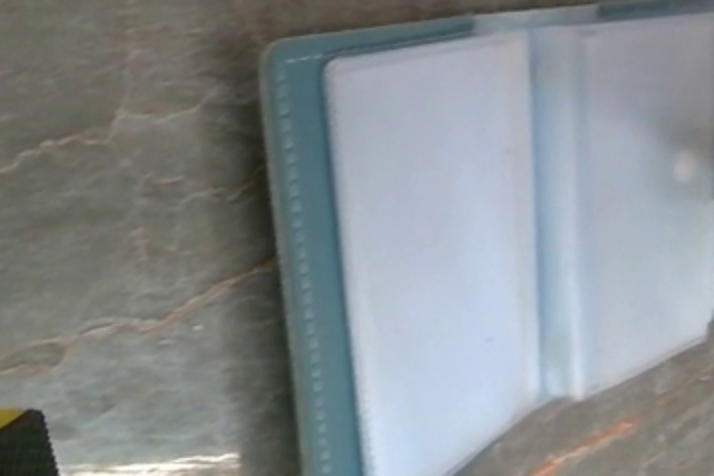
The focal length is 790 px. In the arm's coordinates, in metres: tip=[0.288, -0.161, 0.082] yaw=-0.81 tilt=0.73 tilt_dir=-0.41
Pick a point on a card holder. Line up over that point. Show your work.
Card holder: at (503, 185)
Going straight down, the gripper lands at: (193, 288)
Error right in the image ~ 0.068 m
Error up in the image ~ 0.012 m
Image right, in the arm's axes = (cos(yaw), sin(yaw)) = (cos(-0.81), sin(-0.81)) = (0.689, -0.724)
Image up, in the arm's axes = (-sin(yaw), cos(yaw)) = (0.724, 0.689)
Move = error right * image right + error up * image up = 0.068 * (0.689, -0.724) + 0.012 * (0.724, 0.689) = (0.056, -0.041) m
Goal = tip + move = (0.288, -0.161) + (0.056, -0.041) = (0.344, -0.202) m
Length of the move = sqrt(0.056**2 + (-0.041)**2) = 0.069 m
Lined up already (within 0.02 m)? 0.069 >= 0.02, so no
